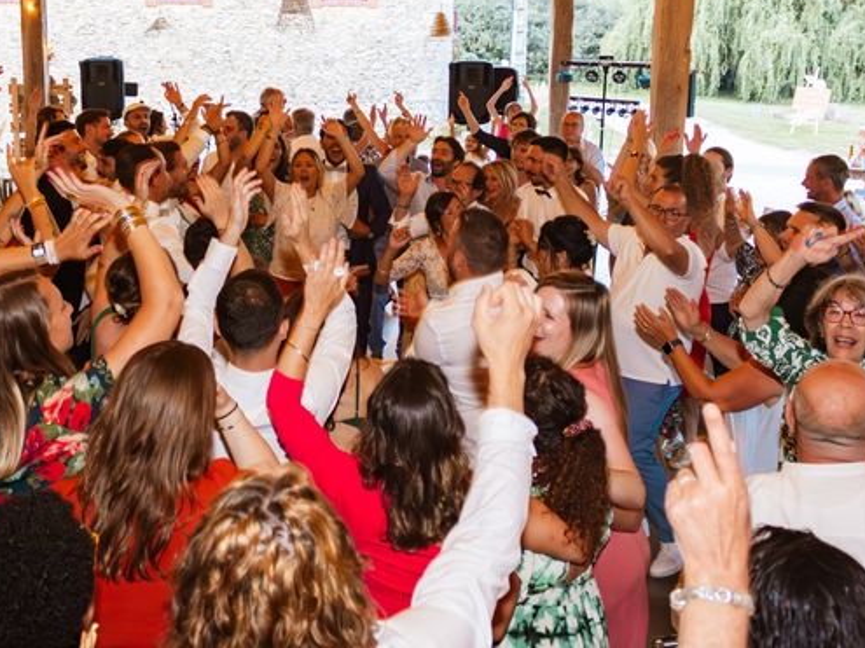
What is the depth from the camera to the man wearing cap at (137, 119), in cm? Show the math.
Edge pixels: (139, 101), (139, 140)
True span across the line of sight ≈ 25.2 cm
Apparent span = 140 − 101 = 39 px
Focal length ≈ 1080 px
Depth = focal length × true span / apparent span = 1080 × 25.2 / 39 = 697.8 cm
